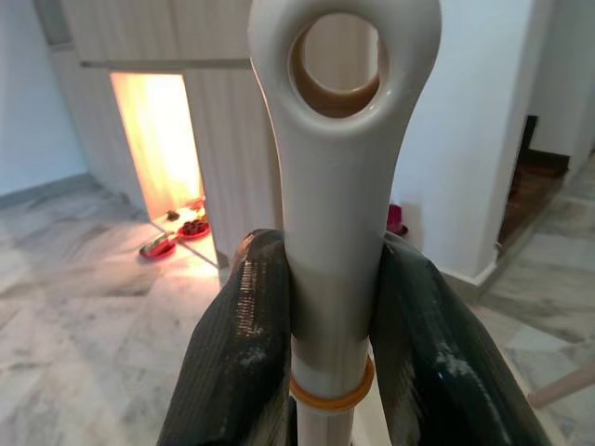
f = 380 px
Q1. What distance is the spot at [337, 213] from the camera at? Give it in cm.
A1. 6.9 centimeters

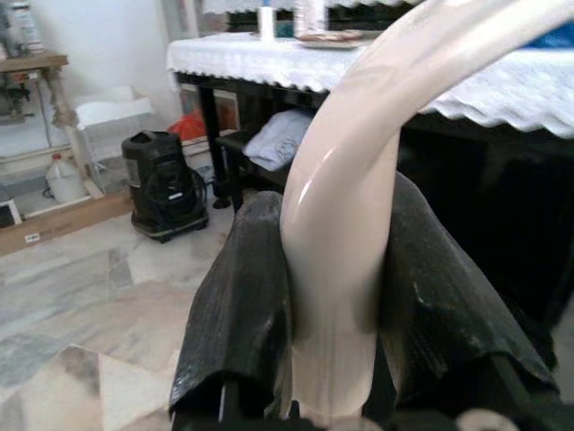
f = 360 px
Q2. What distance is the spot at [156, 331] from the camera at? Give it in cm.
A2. 107.0 centimeters

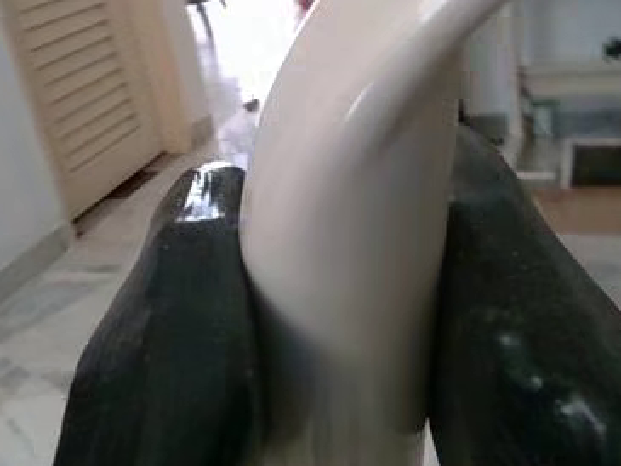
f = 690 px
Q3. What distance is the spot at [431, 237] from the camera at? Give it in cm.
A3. 6.5 centimeters

